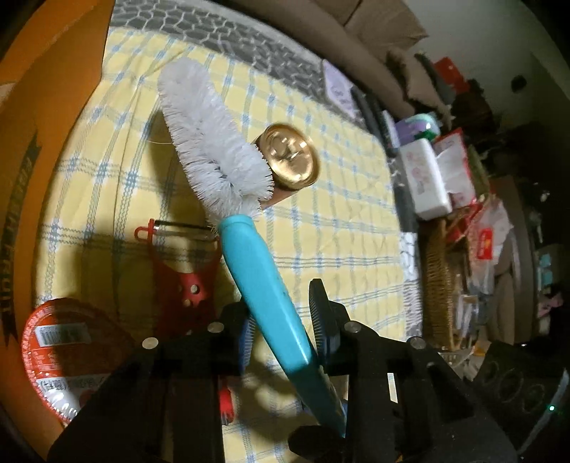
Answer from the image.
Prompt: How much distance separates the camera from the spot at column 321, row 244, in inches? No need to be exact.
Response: It's roughly 9 inches from the lens.

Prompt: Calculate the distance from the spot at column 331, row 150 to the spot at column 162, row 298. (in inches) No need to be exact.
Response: Roughly 10 inches in a straight line.

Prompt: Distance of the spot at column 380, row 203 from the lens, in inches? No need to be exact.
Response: 13 inches or so.

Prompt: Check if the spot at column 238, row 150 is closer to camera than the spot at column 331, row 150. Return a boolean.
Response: true

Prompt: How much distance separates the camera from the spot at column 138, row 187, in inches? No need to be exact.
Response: The depth is 5 inches.

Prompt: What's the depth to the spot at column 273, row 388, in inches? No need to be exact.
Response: I'd estimate 6 inches.

